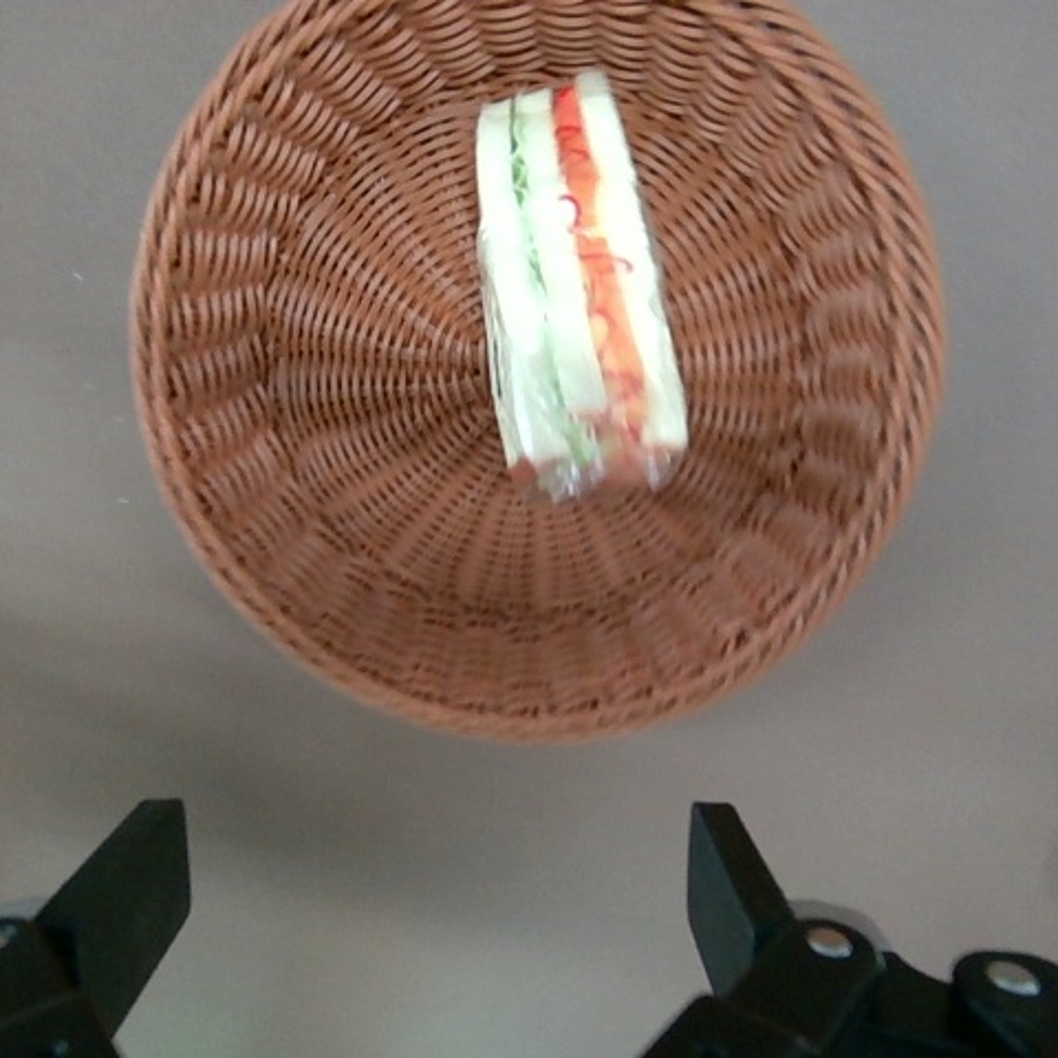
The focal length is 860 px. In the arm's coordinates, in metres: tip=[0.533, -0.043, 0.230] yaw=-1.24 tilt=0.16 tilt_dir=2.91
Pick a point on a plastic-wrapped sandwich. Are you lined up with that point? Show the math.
Plastic-wrapped sandwich: at (587, 391)
Going straight down, the gripper lands at: (519, 512)
Error right in the picture ≈ 0.027 m
Error up in the picture ≈ 0.066 m
Picture right, in the arm's axes = (cos(yaw), sin(yaw)) = (cos(-1.24), sin(-1.24)) = (0.325, -0.946)
Picture up, in the arm's axes = (-sin(yaw), cos(yaw)) = (0.946, 0.325)
Move = error right × picture right + error up × picture up = 0.027 × (0.325, -0.946) + 0.066 × (0.946, 0.325) = (0.071, -0.004) m
Goal = tip + move = (0.533, -0.043) + (0.071, -0.004) = (0.604, -0.047) m
Length of the move = √(0.071² + (-0.004)²) = 0.071 m
Lined up (within 0.02 m)? 0.071 ≥ 0.02, so no
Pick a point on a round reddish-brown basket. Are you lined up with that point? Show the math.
Round reddish-brown basket: at (309, 309)
Going straight down, the gripper lands at: (519, 512)
Error right in the picture ≈ -0.086 m
Error up in the picture ≈ 0.086 m
Picture right, in the arm's axes = (cos(yaw), sin(yaw)) = (cos(-1.24), sin(-1.24)) = (0.325, -0.946)
Picture up, in the arm's axes = (-sin(yaw), cos(yaw)) = (0.946, 0.325)
Move = error right × picture right + error up × picture up = -0.086 × (0.325, -0.946) + 0.086 × (0.946, 0.325) = (0.053, 0.109) m
Goal = tip + move = (0.533, -0.043) + (0.053, 0.109) = (0.586, 0.066) m
Length of the move = √(0.053² + 0.109²) = 0.121 m
Lined up (within 0.02 m)? 0.121 ≥ 0.02, so no
